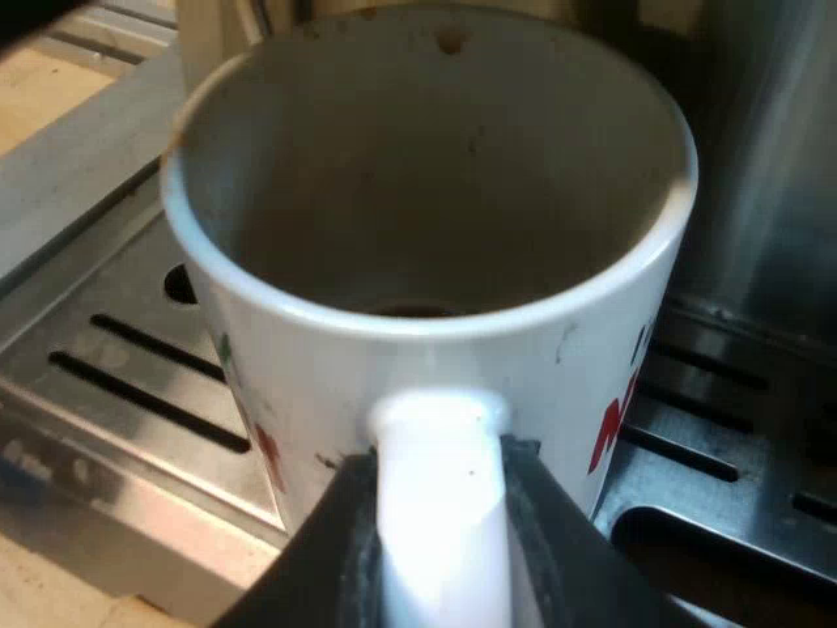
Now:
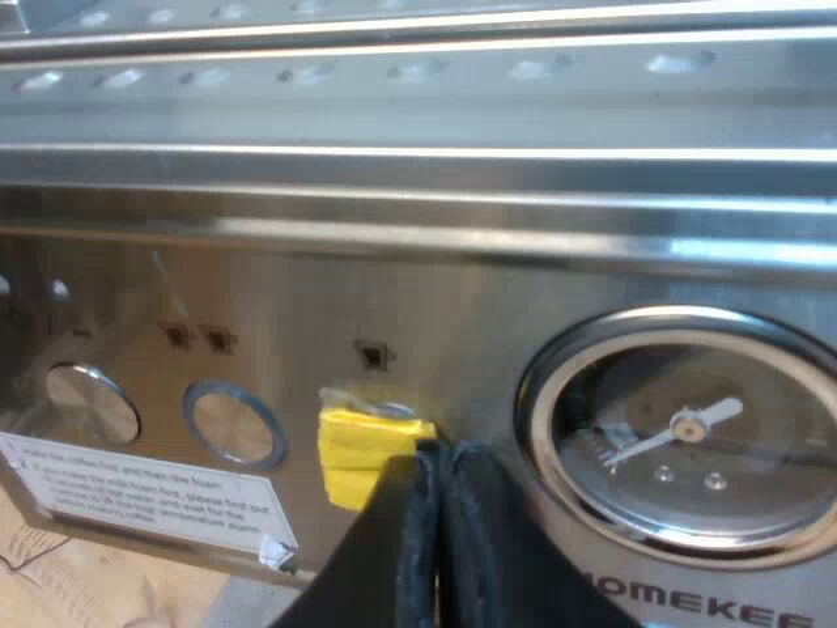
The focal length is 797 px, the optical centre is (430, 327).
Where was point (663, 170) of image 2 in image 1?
out of view
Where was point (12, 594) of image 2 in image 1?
out of view
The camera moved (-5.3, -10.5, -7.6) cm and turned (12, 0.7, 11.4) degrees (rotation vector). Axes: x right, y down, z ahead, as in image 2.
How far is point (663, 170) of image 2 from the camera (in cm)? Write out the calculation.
In image 1: out of view, so can't triangulate
Depth by eye ≈ 10.5 cm
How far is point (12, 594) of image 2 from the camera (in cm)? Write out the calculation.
In image 1: out of view, so can't triangulate
Depth by eye ≈ 46.5 cm
